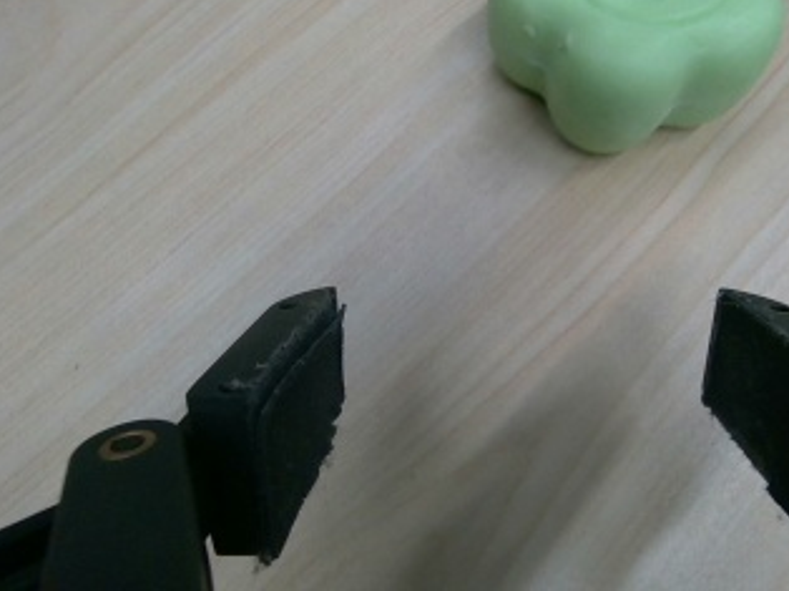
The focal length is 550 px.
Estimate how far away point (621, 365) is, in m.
0.129
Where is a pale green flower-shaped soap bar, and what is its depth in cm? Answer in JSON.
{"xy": [639, 56], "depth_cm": 11.0}
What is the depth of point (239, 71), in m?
0.149
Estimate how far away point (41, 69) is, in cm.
14.9
